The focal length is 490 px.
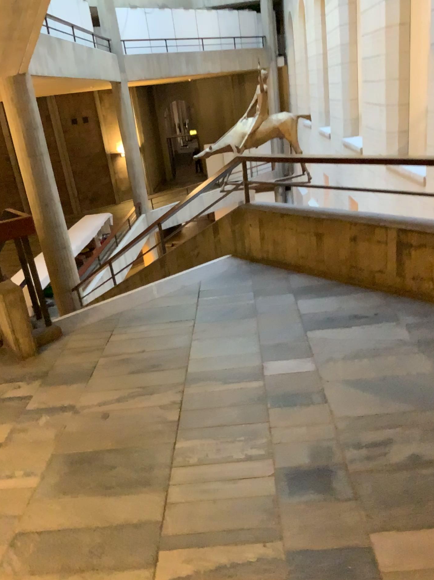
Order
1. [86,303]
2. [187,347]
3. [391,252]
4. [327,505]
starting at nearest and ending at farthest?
[327,505]
[187,347]
[391,252]
[86,303]

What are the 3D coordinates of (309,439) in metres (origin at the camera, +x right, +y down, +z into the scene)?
(0.42, 0.67, 2.23)

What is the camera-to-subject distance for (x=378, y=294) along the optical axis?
3.57m

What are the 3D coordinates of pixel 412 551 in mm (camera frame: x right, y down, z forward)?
(651, 869, 1647)

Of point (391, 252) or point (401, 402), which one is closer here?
point (401, 402)

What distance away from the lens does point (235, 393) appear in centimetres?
265

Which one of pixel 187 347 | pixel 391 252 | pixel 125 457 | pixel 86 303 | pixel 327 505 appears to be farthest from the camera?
pixel 86 303

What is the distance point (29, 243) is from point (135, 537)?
211 cm

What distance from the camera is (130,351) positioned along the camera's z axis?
10.6 feet

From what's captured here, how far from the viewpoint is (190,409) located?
101 inches

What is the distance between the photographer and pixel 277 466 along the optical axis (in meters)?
2.10

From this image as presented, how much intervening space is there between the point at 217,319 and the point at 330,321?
0.79 meters

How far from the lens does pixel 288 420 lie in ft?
7.79

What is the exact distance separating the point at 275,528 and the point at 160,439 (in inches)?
29.9

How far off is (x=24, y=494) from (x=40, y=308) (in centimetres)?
157

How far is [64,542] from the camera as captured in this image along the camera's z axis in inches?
74.1

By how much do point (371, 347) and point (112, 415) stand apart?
1522mm

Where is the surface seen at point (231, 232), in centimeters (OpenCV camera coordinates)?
(14, -57, 482)

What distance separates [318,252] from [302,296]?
1.70 feet

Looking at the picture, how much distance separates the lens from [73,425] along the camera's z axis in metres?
2.57

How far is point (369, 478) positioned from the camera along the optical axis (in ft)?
6.46

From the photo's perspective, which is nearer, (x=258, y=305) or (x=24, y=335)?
(x=24, y=335)
